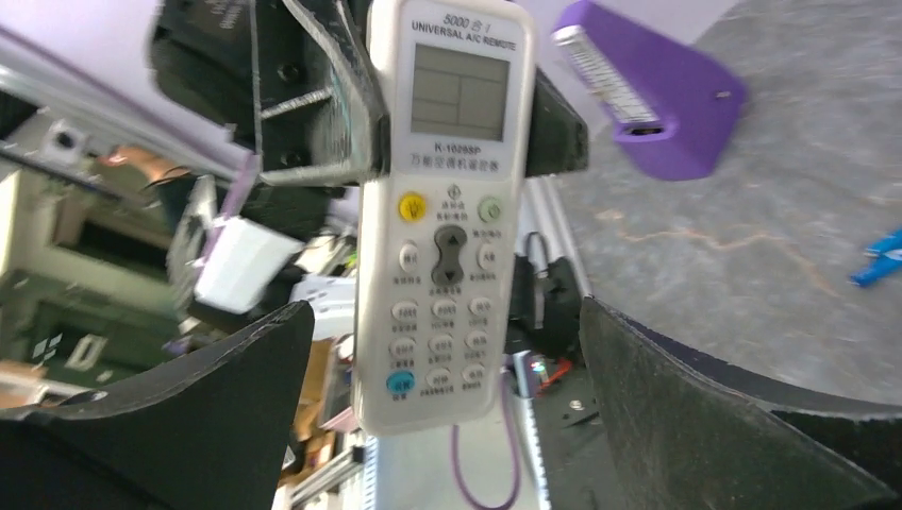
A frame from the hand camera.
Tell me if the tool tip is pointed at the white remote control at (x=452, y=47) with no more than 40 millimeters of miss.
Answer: Nope
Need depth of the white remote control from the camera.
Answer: Looks like 118 millimeters.
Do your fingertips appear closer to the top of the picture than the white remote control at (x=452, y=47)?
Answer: Nope.
